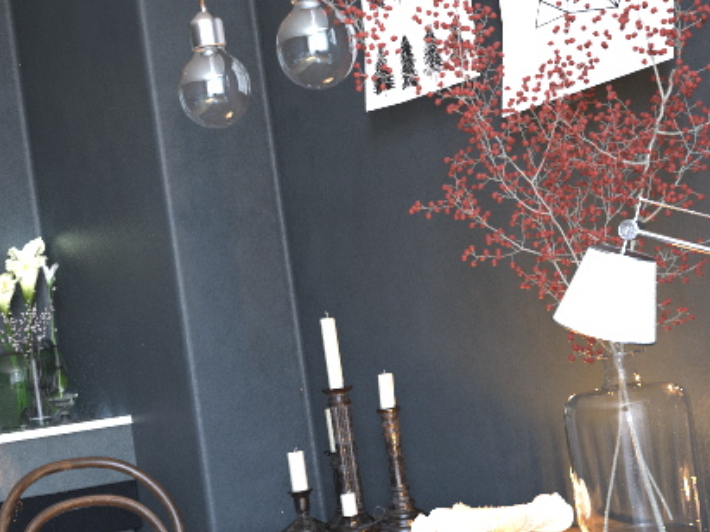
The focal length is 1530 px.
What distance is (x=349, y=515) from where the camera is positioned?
8.80 feet

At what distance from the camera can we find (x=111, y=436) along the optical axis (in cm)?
401

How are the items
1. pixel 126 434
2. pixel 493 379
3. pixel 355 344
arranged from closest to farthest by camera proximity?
1. pixel 493 379
2. pixel 355 344
3. pixel 126 434

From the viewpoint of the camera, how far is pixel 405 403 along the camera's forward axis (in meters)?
3.30

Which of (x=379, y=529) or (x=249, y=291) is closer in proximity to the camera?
(x=379, y=529)

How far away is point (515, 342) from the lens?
9.50 feet

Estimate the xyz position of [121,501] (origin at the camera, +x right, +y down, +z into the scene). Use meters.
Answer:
(-0.49, 0.49, 3.15)

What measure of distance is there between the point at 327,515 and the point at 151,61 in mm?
1174

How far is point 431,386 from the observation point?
126 inches

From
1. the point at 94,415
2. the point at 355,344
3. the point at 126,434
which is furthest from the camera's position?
the point at 94,415

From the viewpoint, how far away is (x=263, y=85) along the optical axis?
3.78 meters

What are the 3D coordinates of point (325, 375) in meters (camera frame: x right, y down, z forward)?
(-0.07, 0.26, 3.64)

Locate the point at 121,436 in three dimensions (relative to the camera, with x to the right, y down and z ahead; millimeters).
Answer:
(-621, 452, 4029)

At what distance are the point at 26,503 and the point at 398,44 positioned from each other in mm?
1679

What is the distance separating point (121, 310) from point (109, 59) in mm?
652

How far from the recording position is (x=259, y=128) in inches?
148

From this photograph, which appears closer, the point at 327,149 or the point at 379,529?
the point at 379,529

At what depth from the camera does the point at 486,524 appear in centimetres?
238

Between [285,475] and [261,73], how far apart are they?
986mm

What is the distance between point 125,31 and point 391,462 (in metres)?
1.50

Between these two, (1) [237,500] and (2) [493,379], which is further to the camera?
(1) [237,500]

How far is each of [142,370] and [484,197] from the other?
1.31 meters

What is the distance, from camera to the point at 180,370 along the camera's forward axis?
12.0 ft
